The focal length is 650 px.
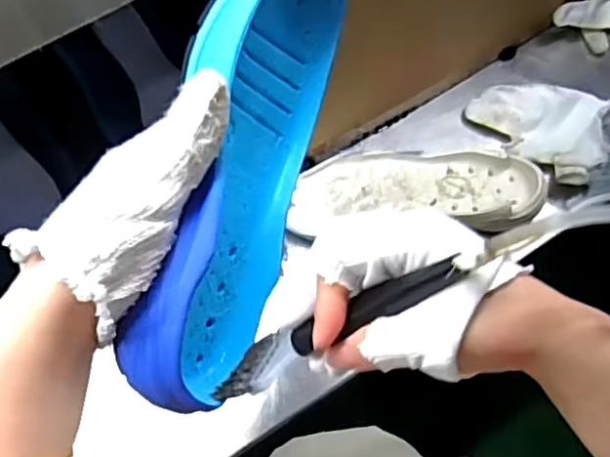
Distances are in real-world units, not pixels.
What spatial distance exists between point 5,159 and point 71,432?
531mm

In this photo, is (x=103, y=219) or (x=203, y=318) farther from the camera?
(x=203, y=318)

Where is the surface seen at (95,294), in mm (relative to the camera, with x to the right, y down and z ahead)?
(-90, 30, 289)

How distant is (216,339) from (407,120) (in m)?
0.489

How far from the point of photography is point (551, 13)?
0.778m

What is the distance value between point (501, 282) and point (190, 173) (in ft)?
0.483

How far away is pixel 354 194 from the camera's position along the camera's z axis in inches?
28.07

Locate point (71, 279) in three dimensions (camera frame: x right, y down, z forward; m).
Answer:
(-0.098, 0.023, 0.285)

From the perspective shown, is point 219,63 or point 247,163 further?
point 247,163

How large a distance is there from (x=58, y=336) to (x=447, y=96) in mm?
607

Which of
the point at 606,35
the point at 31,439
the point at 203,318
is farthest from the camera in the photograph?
the point at 606,35

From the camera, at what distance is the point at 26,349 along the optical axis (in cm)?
29.3

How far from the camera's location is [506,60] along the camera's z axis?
800 millimetres

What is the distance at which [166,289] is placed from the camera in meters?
0.312

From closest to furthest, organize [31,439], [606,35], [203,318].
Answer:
1. [31,439]
2. [203,318]
3. [606,35]

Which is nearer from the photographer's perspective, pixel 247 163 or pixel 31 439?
pixel 31 439

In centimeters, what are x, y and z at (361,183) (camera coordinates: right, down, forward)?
(6.4, -4.7, 71.6)

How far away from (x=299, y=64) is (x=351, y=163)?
364 millimetres

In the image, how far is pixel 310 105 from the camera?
0.381m

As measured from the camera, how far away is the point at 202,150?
0.303m

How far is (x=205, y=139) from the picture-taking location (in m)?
0.301

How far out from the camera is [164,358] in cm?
31.1

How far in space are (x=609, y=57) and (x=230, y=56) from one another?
668 millimetres
